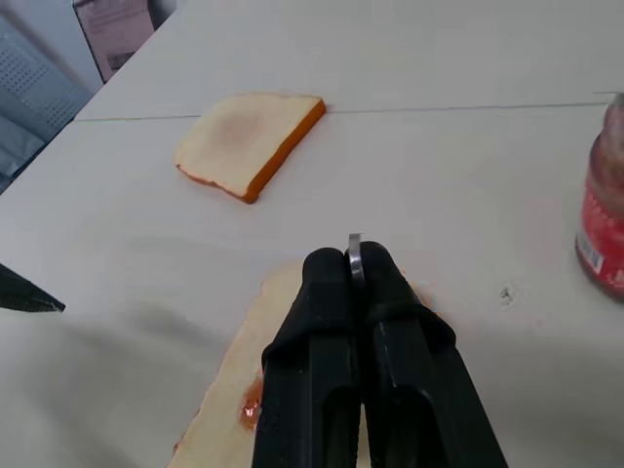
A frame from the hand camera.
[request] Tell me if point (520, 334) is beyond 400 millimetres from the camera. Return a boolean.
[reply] false
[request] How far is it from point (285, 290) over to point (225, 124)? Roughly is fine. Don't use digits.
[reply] two hundred six millimetres
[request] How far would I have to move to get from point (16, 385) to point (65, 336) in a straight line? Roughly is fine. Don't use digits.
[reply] fifty-two millimetres
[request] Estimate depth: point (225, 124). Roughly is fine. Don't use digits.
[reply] three hundred seventy-three millimetres
